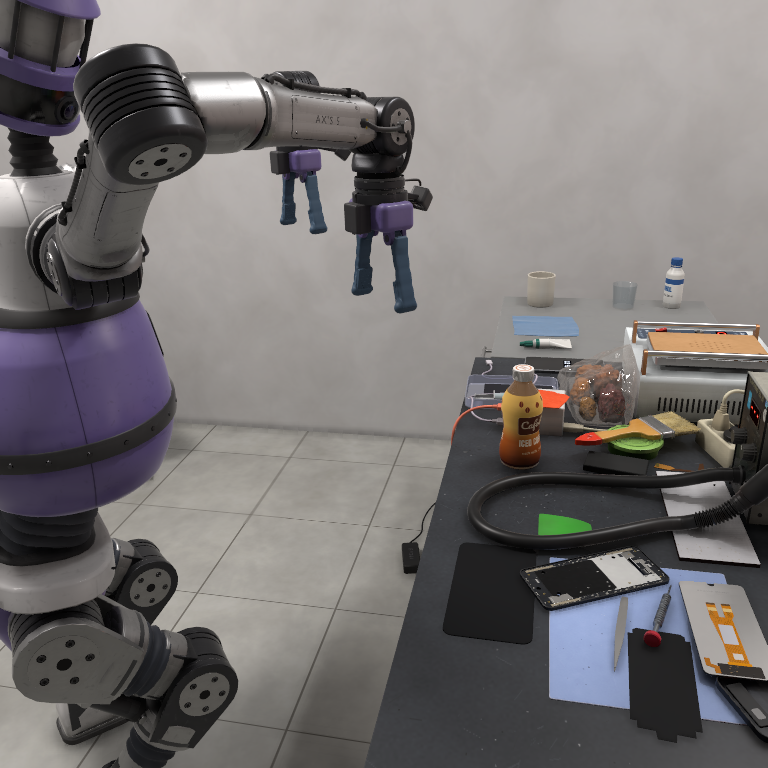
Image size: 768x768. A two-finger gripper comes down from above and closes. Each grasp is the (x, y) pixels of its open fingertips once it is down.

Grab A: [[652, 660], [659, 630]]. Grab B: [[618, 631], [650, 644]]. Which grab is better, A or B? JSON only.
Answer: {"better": "A", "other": "finger_hits_object"}

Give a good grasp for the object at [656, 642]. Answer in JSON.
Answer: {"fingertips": [[635, 636], [668, 650]]}

